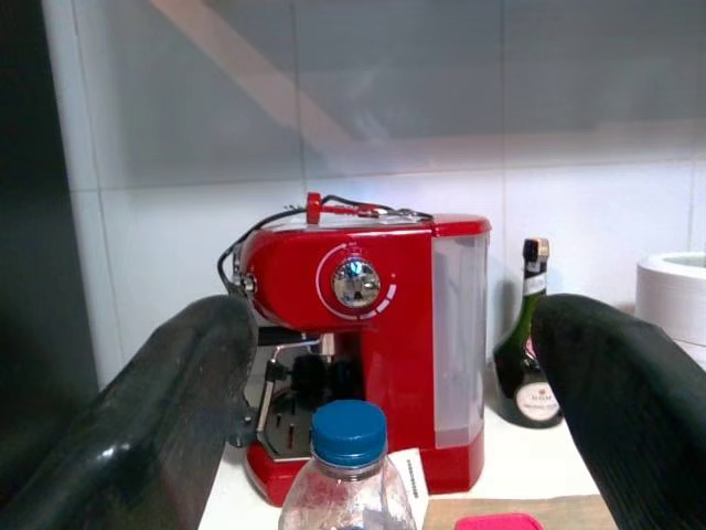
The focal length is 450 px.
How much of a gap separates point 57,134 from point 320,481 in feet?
1.855

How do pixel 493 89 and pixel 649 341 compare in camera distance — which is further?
pixel 493 89

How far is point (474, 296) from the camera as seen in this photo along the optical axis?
454 mm

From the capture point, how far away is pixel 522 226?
0.651 metres

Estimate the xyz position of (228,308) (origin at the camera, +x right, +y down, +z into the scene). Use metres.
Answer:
(-0.025, 0.009, 0.087)

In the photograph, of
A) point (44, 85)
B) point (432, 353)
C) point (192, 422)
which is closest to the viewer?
point (192, 422)

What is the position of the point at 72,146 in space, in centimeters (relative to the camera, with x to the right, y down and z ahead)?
(-38.1, -15.6, 59.9)

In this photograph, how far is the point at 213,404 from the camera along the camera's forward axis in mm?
75

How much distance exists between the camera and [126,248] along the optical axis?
0.628 meters

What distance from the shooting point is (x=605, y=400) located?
2.95 inches

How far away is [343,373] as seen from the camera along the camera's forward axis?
18.76 inches

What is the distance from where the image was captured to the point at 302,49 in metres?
0.603

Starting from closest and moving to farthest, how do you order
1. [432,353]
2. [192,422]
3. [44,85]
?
[192,422]
[432,353]
[44,85]

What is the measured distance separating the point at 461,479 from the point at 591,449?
1.393 feet

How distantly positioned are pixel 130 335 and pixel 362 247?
41.5 centimetres

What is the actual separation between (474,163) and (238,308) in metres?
0.599

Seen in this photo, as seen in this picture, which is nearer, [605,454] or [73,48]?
[605,454]

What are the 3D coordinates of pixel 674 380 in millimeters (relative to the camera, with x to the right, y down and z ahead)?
(45, 16, 63)

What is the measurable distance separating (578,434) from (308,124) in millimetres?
590

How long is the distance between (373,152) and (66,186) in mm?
392

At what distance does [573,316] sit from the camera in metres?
0.086

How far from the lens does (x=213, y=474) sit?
7.7 centimetres

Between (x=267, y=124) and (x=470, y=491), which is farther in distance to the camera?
(x=267, y=124)
